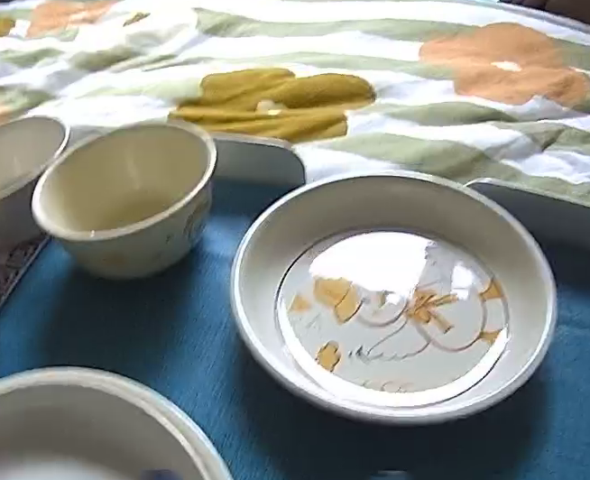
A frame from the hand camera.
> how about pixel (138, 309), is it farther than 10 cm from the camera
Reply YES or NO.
YES.
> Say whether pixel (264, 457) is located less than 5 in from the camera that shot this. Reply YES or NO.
NO.
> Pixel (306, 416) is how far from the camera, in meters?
0.266 m.
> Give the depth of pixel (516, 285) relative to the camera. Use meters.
0.302 m.
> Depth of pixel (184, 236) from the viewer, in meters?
0.316 m.
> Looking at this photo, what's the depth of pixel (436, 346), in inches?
11.3 in.
